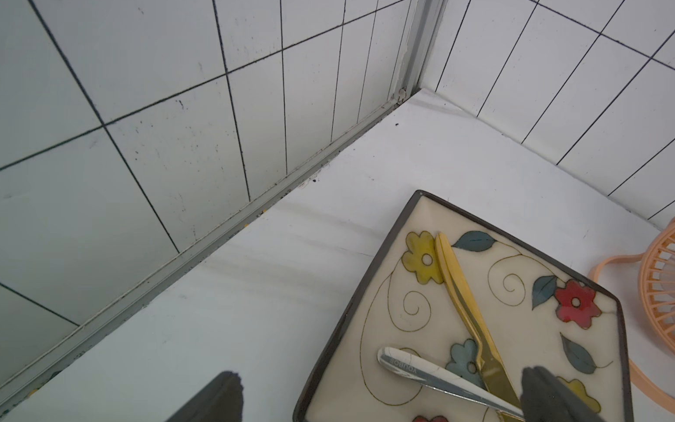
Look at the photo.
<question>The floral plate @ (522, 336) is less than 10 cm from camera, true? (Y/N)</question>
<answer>N</answer>
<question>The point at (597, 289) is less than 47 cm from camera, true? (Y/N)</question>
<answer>Y</answer>
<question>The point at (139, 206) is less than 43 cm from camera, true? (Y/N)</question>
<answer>Y</answer>
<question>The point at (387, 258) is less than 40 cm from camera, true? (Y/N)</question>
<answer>Y</answer>
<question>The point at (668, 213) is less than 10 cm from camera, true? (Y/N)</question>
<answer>N</answer>
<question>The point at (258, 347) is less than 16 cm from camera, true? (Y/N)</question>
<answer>N</answer>
